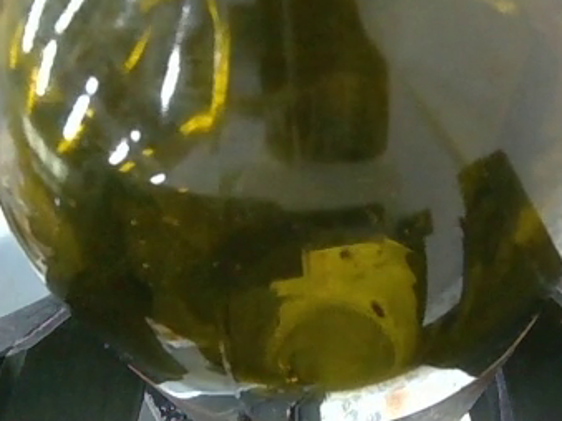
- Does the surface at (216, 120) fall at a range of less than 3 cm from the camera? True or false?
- false
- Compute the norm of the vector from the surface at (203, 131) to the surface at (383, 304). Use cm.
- ~2.9 cm
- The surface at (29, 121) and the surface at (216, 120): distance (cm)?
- ~2.4 cm
